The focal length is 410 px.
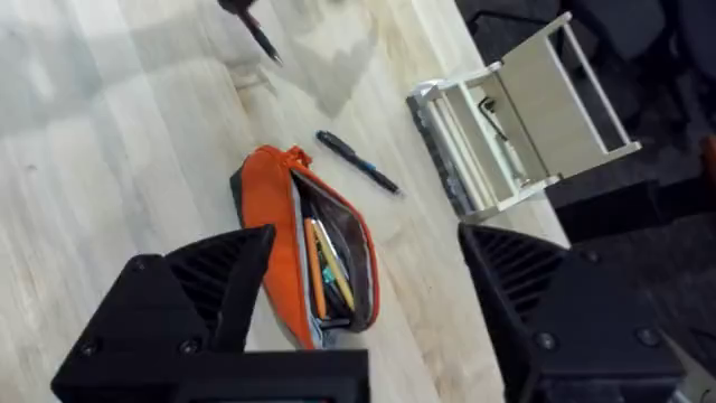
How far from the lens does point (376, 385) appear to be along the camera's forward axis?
0.48 m

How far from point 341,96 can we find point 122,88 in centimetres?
26.0

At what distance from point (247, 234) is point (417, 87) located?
1.503 ft

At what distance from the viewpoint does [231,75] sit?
19.95 inches

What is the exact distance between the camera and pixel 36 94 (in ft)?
1.39

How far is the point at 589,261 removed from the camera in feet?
0.44

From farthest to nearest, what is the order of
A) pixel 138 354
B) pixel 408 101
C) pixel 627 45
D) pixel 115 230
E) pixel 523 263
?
pixel 627 45, pixel 408 101, pixel 115 230, pixel 523 263, pixel 138 354

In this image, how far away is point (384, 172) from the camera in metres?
0.55

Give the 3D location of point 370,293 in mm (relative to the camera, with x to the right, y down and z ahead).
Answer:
(8, 99, 412)

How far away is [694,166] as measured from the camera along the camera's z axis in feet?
7.61

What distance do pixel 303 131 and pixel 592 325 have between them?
1.480ft

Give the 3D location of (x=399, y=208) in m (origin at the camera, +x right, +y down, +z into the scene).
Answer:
(0.049, 0.018, 0.548)

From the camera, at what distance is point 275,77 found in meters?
0.53

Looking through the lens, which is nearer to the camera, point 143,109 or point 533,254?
point 533,254

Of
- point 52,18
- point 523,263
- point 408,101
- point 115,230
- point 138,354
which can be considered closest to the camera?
point 138,354

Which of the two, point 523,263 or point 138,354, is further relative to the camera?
point 523,263

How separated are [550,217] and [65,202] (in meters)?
0.64

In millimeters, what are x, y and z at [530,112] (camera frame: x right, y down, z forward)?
(225, -112, 550)

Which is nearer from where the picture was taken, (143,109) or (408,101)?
(143,109)

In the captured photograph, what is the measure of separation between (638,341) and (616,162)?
2330 millimetres

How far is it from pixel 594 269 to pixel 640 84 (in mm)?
2734

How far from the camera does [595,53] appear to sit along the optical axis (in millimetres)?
2228

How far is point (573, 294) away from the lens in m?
0.12
